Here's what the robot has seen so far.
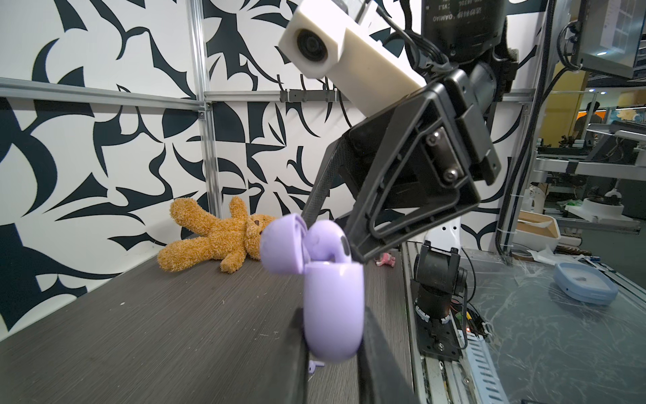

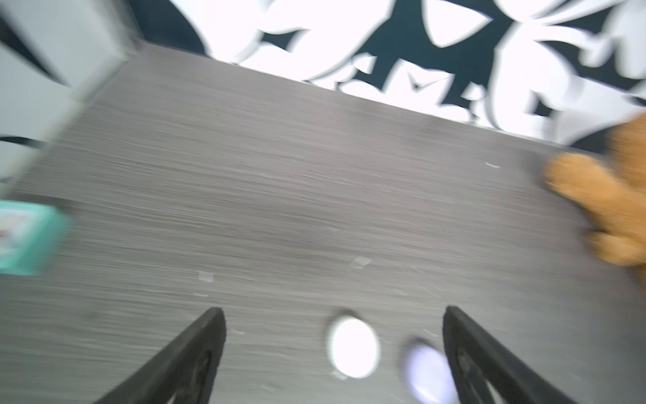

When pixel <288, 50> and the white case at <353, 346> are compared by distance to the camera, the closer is the white case at <353, 346>.
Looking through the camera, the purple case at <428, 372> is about 24.9 cm away.
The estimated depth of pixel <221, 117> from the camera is 38.0 cm.
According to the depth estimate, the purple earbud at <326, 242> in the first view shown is 7.5 cm from the camera.
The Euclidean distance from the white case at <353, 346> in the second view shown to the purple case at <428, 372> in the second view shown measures 9.0 cm.
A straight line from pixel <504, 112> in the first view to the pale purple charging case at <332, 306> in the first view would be 78.3 cm long.
